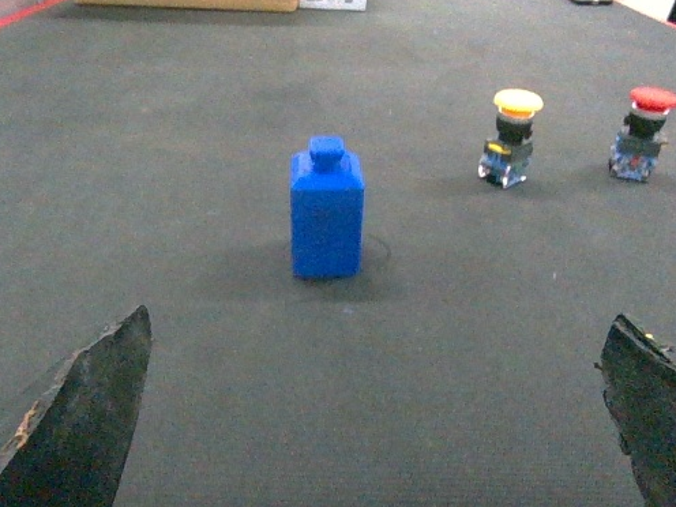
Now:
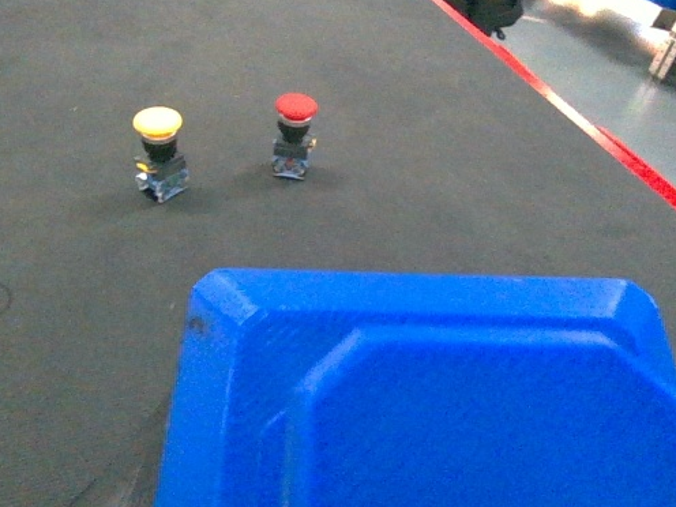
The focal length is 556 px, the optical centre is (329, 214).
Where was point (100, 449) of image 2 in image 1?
[528, 395]
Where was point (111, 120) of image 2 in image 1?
[425, 122]
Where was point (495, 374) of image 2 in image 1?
out of view
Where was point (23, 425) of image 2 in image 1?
[440, 360]
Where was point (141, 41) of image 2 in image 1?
[426, 68]
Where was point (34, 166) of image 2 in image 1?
[371, 151]
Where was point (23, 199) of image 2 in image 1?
[371, 175]
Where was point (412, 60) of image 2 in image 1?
out of view
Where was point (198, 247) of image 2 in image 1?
[560, 227]
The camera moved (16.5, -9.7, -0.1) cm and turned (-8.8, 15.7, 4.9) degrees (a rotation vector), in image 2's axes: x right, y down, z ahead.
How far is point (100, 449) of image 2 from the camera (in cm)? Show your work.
In image 1: (528, 395)
Lens distortion: small
Without the rotation = (528, 395) rotated by (8.8, -15.7, -4.9) degrees = (374, 287)
Shift in x = 374 − 100 = 274 px
Pixels from centre = 374 − 329 = 45 px
Depth = (focal length × move right − pixels from centre × move ahead) ÷ shift = (556 × 16.5 − 45 × (-0.1)) ÷ 274 = (9174 − (-4.5)) ÷ 274 = 9178.5 ÷ 274 = 33.5 cm
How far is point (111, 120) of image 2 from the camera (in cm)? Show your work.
In image 1: (425, 122)
Lens distortion: small
Without the rotation = (425, 122) rotated by (8.8, -15.7, -4.9) degrees = (260, 30)
Shift in x = 260 − 111 = 149 px
Pixels from centre = 260 − 329 = -69 px
Depth = (focal length × move right − pixels from centre × move ahead) ÷ shift = (556 × 16.5 − (-69) × (-0.1)) ÷ 149 = (9174 − 6.9) ÷ 149 = 9167.1 ÷ 149 = 61.5 cm
